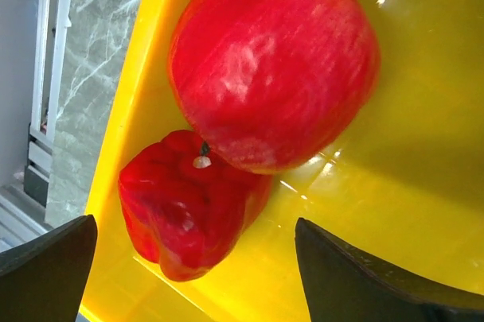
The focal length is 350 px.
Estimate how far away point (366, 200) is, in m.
0.185
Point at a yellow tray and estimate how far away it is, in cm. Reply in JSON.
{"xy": [424, 188], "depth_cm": 17.0}
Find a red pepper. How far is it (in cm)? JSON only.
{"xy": [192, 203], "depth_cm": 15.4}
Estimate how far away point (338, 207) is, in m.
0.194
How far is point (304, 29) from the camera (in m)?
0.101
